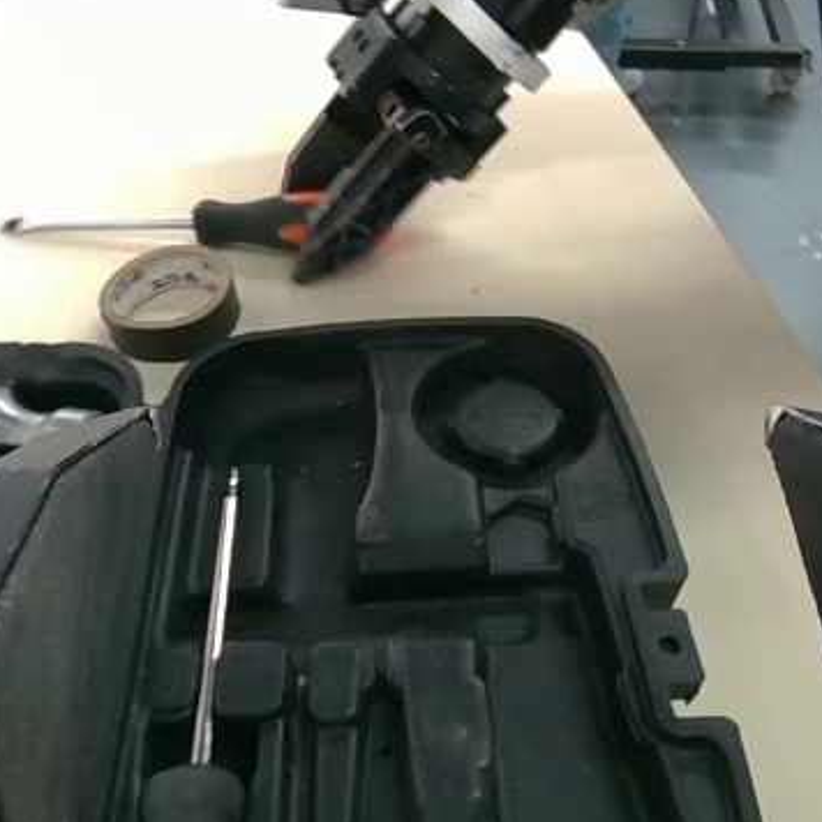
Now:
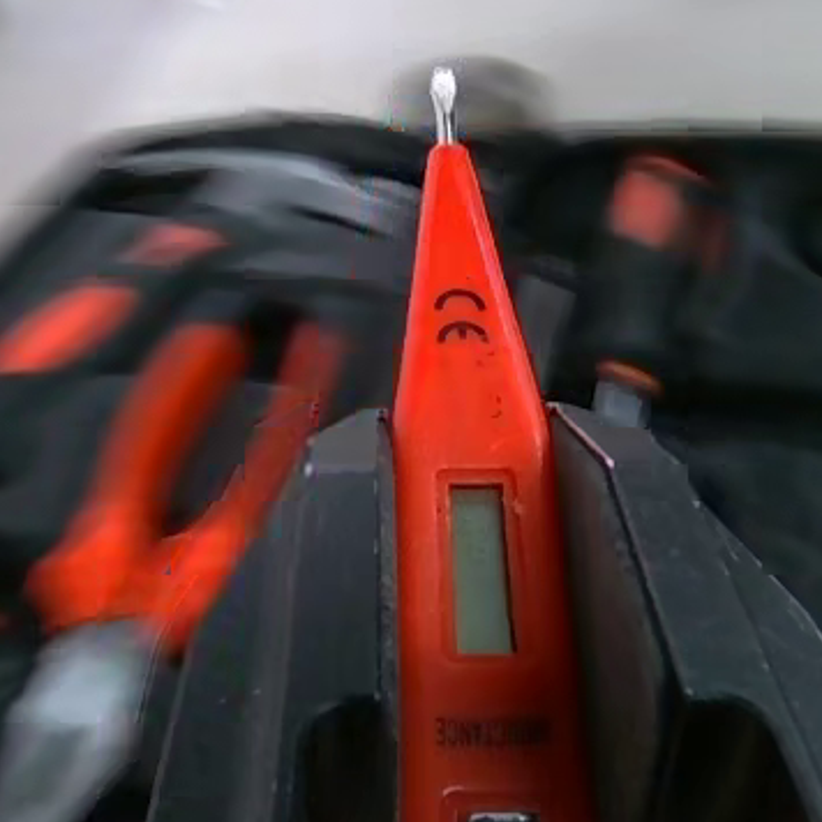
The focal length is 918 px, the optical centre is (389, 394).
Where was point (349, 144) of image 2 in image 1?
[29, 369]
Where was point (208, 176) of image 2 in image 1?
out of view
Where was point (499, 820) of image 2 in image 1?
out of view
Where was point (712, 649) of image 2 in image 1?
on the gripper
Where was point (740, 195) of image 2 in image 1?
[380, 387]
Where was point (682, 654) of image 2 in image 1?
on the gripper
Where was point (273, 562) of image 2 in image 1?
on the gripper
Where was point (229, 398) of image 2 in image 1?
out of view
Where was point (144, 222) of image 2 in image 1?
out of view
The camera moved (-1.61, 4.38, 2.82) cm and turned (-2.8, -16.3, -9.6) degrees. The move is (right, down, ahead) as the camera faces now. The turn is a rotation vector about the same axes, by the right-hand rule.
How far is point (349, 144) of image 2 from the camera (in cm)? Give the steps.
In image 1: (29, 369)
Lens distortion: small
With the camera's turn undone = (29, 369) rotated by (2.8, 16.3, 9.6) degrees = (317, 292)
Shift in y = 292 − 144 = 148 px
Pixels from centre = 292 − 394 = -102 px
Depth = (focal length × move down − pixels from centre × move ahead) / shift = (918 × 4.38 − (-102) × 2.82) / 148 = (4020.84 − (-287.64)) / 148 = 4308.48 / 148 = 29.1 cm
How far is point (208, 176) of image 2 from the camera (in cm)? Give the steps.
In image 1: out of view, so can't triangulate
Estimated depth ≈ 30.1 cm
